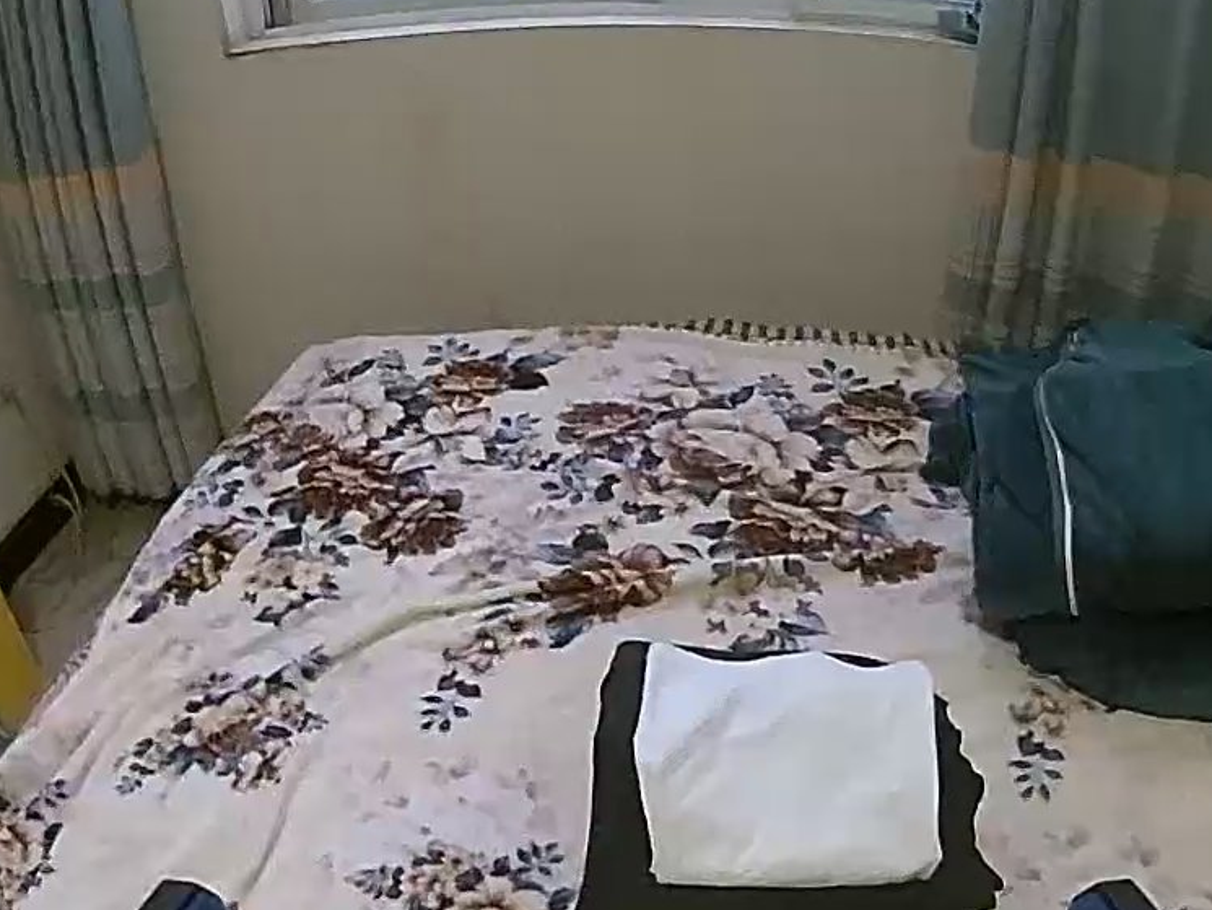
**Question:** Ignore everything else; how wide is the white garment at pixel (776, 769)?
A. 11.2 centimeters B. 22.0 centimeters C. 43.1 centimeters D. 84.4 centimeters
**Answer:** B

**Question:** Estimate the true distance between the white garment at pixel (776, 769) and the black garment at pixel (939, 909).
A. 49.4 centimeters B. 16.0 centimeters C. 28.1 centimeters D. 86.8 centimeters
**Answer:** B

**Question:** Guess how far the white garment at pixel (776, 769) is from the lens.
A. 70.9 centimeters B. 132.8 centimeters
**Answer:** A

